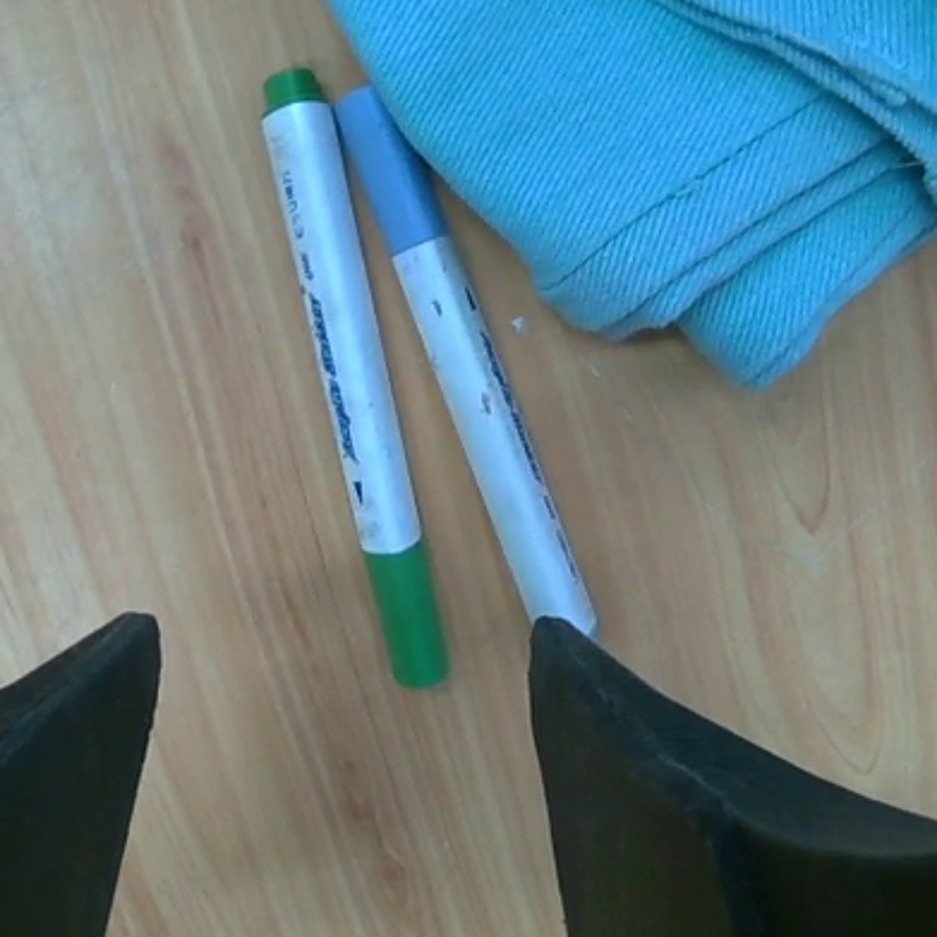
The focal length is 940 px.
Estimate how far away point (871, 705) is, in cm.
21.5
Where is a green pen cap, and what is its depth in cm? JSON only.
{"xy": [401, 573], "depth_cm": 18.9}
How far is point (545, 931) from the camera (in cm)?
22.0
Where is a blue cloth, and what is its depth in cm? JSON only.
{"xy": [705, 140], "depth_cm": 15.8}
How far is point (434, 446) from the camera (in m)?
0.19
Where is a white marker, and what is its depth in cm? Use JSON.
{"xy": [396, 178], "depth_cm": 17.2}
